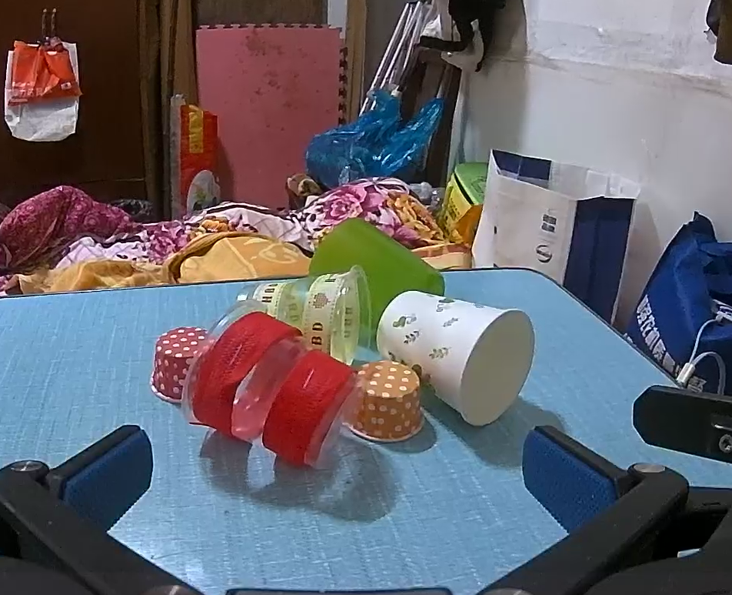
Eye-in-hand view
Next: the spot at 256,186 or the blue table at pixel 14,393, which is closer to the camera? The blue table at pixel 14,393
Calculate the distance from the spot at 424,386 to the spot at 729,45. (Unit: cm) 45.4 cm
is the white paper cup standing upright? No, the white paper cup is lying on its side.
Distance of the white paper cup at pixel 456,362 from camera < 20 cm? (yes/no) No
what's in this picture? Several cups, some lying on their sides, are grouped on a light blue table in front of a gripper, with patterned bedding, bags and a pale wall behind.
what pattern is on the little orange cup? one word Dots
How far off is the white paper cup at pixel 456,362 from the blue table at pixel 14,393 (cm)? 26.5 cm
